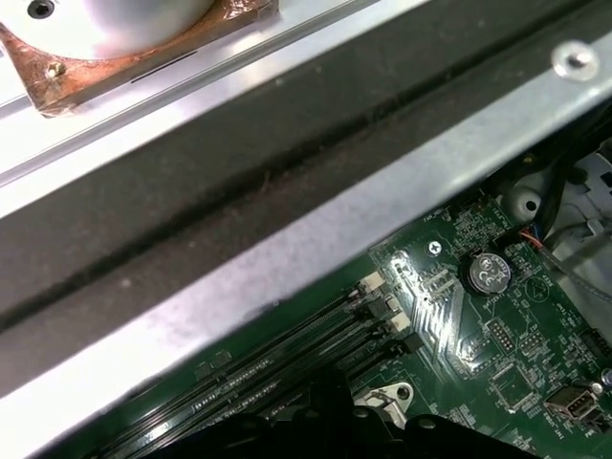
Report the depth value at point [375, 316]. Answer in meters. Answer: The camera sees point [375, 316] at a depth of 0.167m.
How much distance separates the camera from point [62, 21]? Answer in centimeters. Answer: From where the picture was taken, point [62, 21] is about 20.9cm away.
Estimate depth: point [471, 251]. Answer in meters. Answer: The range from the camera to point [471, 251] is 0.188m.
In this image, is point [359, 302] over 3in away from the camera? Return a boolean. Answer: true
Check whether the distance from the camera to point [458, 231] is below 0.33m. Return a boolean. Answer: true
